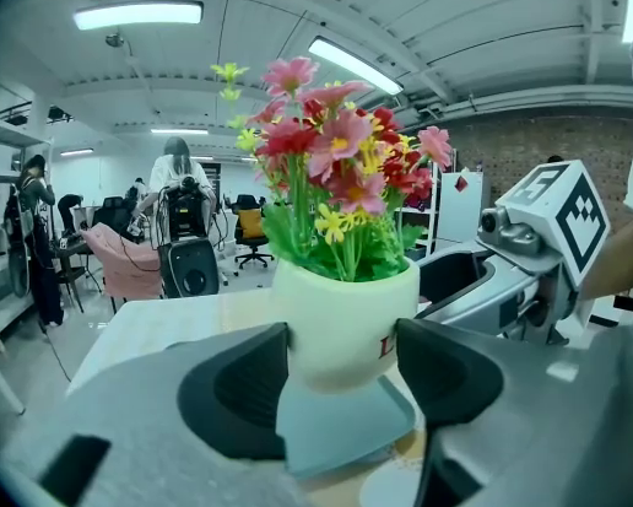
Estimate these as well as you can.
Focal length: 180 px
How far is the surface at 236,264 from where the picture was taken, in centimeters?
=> 264 cm
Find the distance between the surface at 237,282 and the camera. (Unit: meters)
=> 2.15 m
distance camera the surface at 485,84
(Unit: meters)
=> 1.07 m
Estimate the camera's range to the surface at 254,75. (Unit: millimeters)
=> 1681 mm
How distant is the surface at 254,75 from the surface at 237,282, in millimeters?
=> 2574 mm
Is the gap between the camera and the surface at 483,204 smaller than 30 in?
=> no
